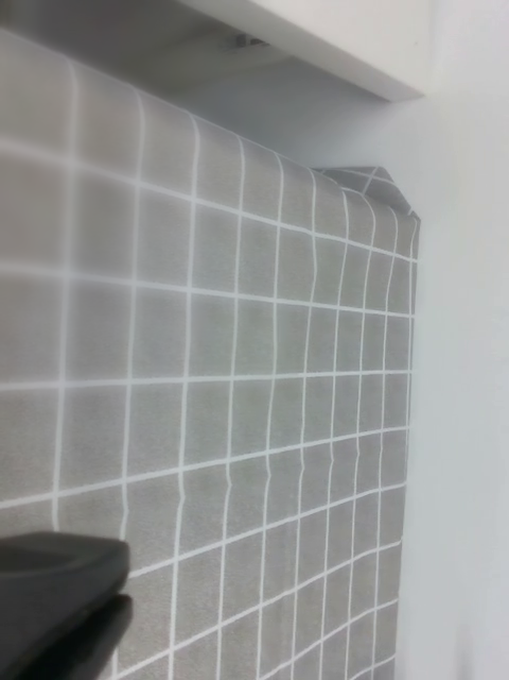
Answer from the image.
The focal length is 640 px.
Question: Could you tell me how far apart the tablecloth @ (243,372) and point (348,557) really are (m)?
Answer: 0.202

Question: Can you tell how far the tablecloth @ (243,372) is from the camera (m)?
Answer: 0.379

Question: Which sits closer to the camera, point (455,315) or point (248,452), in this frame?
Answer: point (248,452)

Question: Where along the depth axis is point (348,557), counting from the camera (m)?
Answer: 0.492

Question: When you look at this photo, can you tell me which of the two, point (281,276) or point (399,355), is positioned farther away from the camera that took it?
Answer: point (399,355)

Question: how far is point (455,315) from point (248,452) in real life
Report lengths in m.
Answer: 0.237

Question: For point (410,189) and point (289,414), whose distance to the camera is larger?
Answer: point (410,189)

